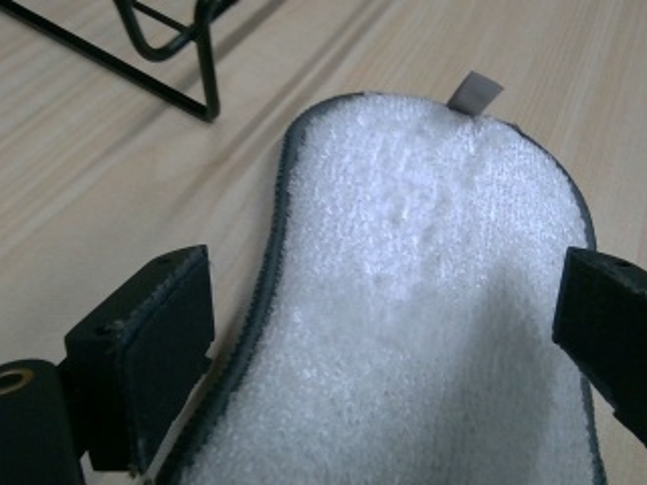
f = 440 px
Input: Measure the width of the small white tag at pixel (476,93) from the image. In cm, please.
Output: 1.4cm
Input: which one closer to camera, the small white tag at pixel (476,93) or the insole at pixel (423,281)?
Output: the insole
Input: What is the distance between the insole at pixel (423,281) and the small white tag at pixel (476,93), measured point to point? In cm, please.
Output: 7.5cm
